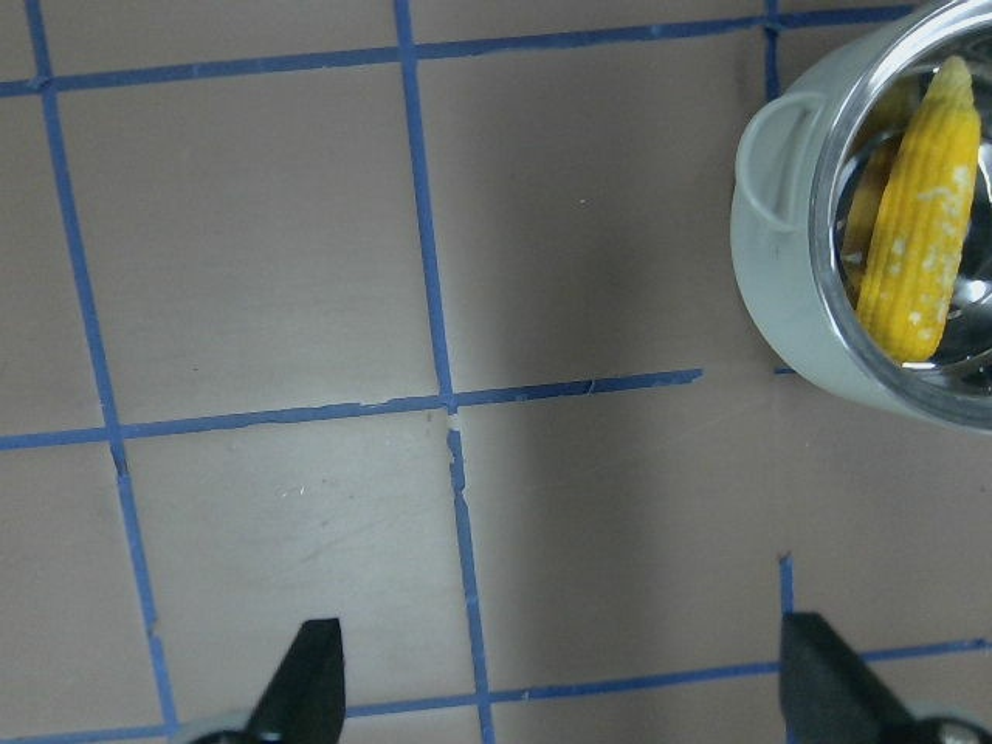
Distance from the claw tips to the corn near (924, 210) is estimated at 38.9 centimeters.
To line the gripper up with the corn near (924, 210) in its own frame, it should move 23.7 centimeters to the right and 12.4 centimeters up.
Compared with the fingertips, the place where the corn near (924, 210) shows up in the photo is higher.
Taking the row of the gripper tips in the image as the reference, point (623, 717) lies below it.
